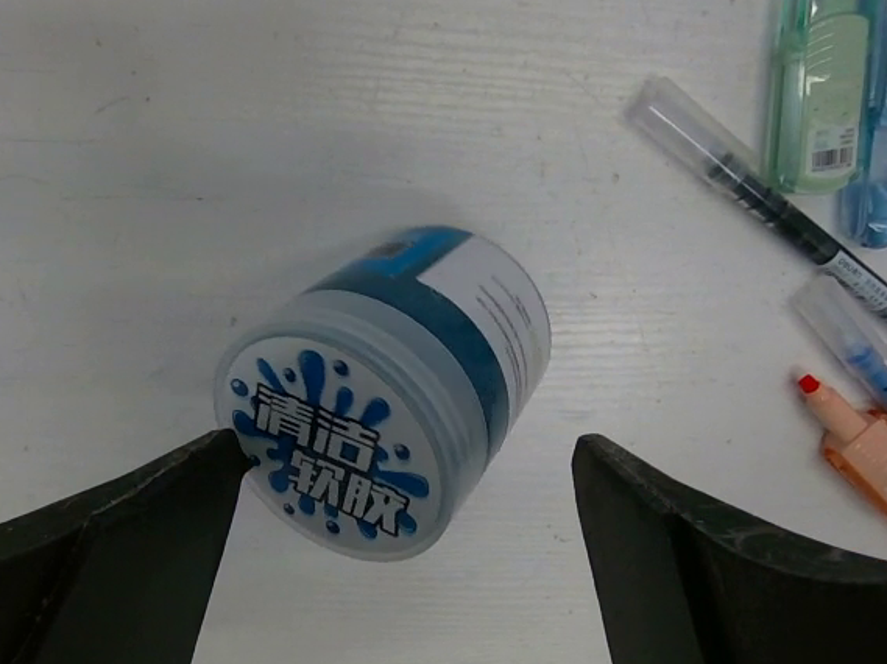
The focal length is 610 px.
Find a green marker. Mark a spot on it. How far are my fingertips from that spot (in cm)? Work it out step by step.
Where the fingertips would meet: pixel (404, 447), depth ≈ 14.9 cm
Green marker: pixel (817, 106), depth ≈ 18.0 cm
Forward = object depth − fingertip depth = 18.0 − 14.9 = 3.1 cm
Right of the fingertips ≈ 12.2 cm
Down from the fingertips ≈ -9.8 cm
Total distance = √(forward² + right² + down²) = √(3.1² + 12.2² + (-9.8)²) = 16.0 cm
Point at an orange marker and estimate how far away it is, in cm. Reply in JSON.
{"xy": [865, 446], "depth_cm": 22.4}
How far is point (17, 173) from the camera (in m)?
0.182
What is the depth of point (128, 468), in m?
0.218
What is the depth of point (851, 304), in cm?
21.1
